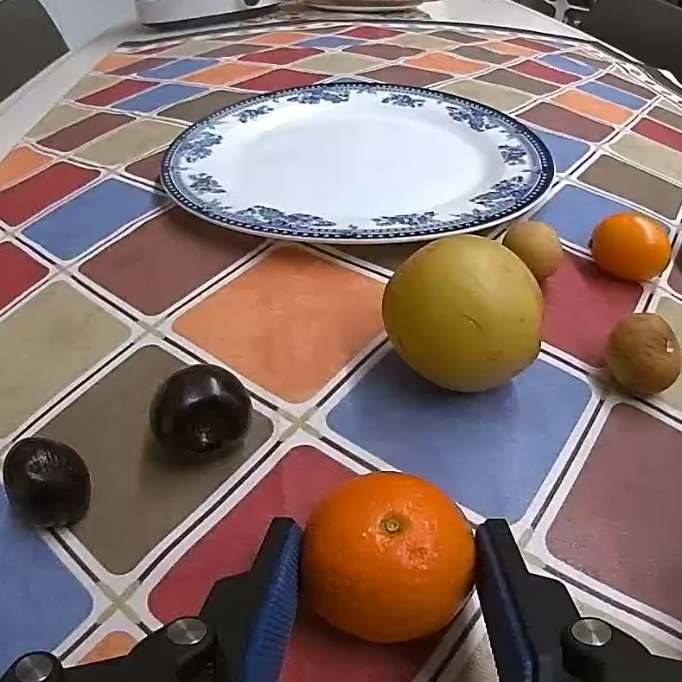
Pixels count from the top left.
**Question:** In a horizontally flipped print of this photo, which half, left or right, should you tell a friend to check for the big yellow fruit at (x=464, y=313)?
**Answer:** left

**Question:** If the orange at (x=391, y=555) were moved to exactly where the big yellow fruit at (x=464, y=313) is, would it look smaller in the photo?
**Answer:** yes

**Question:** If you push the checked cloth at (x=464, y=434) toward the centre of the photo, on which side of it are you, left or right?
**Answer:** right

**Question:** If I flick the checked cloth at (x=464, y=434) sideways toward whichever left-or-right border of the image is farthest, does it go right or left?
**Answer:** left

